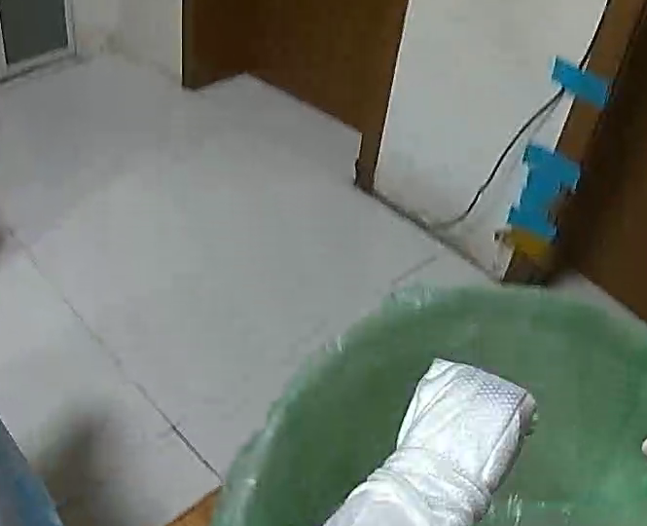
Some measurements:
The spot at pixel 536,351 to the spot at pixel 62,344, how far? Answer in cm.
~107.9 cm.
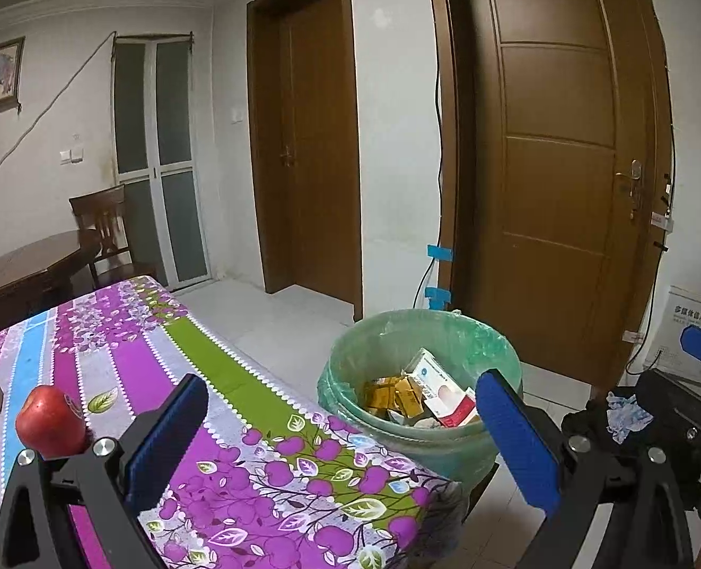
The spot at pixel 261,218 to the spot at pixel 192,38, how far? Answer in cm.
~162.1 cm.
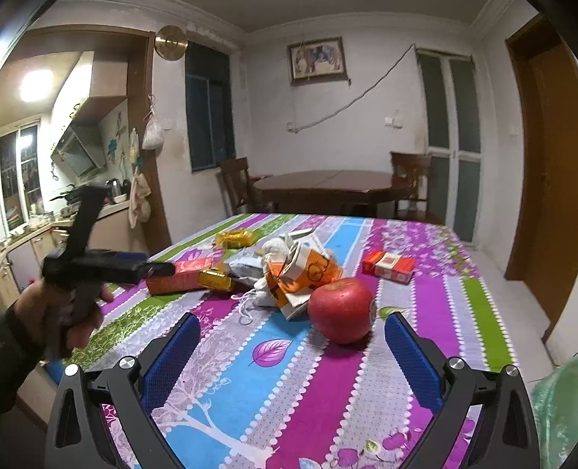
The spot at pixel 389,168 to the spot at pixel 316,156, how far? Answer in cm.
~72.8 cm.
